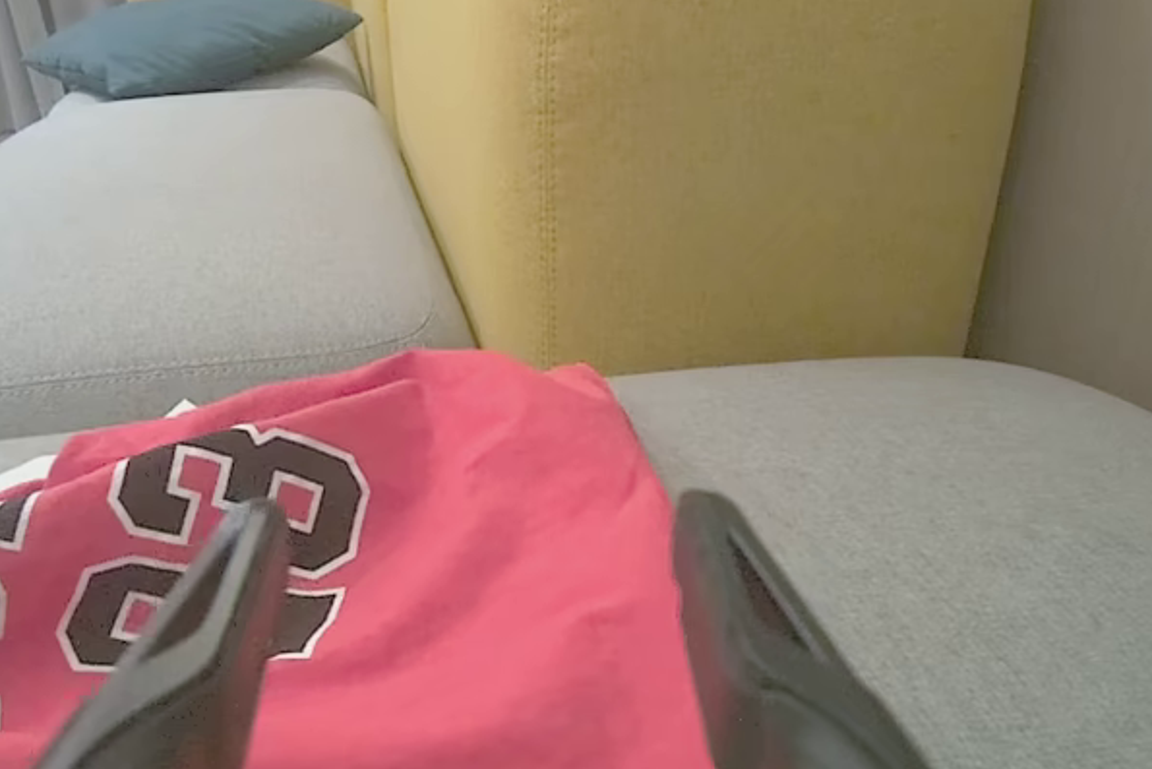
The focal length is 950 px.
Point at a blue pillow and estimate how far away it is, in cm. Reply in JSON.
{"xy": [186, 41], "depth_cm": 157.6}
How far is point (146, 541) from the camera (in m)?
0.274
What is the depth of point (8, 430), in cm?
60.0
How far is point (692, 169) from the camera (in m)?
0.533
